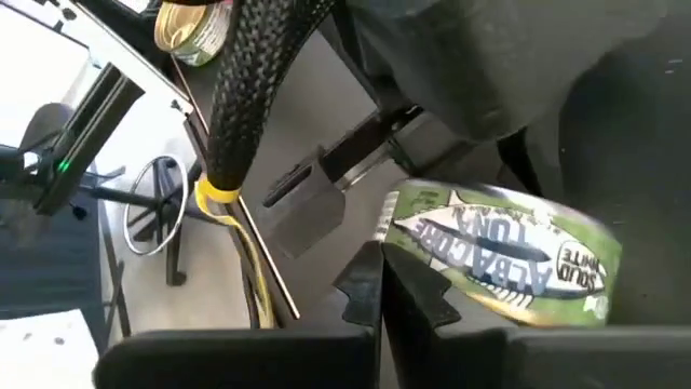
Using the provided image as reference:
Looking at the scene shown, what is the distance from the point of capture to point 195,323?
4.639 feet

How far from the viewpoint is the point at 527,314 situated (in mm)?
101

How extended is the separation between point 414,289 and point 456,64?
4.4 centimetres

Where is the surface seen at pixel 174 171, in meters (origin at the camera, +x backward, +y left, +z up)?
(-1.616, 0.815, 0.115)

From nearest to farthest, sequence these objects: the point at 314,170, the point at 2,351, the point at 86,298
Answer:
1. the point at 314,170
2. the point at 2,351
3. the point at 86,298

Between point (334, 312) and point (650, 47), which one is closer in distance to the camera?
point (334, 312)

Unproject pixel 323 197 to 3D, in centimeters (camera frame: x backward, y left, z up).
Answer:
(-12.0, 0.9, 0.0)

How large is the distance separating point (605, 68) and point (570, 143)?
0.039 m

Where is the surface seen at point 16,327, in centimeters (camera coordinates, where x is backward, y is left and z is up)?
(-146.6, 140.4, -55.3)

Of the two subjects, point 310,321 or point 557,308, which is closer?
point 310,321

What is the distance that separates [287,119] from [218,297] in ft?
4.231

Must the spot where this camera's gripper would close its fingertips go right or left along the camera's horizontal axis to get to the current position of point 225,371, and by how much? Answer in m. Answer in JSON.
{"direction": "left", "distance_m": 0.023}

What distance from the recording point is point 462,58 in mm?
63

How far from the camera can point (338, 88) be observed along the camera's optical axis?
0.254 m

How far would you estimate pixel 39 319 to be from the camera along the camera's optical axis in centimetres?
153.7

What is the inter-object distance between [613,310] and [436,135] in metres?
0.108

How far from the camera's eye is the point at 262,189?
270 mm

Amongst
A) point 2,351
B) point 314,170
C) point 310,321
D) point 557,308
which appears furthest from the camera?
point 2,351

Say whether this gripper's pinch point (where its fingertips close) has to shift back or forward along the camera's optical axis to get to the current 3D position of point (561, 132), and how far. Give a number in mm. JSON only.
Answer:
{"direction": "forward", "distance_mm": 63}

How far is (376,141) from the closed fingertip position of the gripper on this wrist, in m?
0.041

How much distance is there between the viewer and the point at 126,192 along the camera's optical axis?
4.830 feet

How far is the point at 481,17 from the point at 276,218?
8.7 centimetres

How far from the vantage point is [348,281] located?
0.075 metres

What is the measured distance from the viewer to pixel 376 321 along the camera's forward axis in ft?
0.199

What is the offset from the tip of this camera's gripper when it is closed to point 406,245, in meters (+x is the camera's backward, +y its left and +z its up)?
(-0.004, -0.007, 0.003)

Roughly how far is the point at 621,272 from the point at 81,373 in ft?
6.805

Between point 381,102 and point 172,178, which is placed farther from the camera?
point 172,178
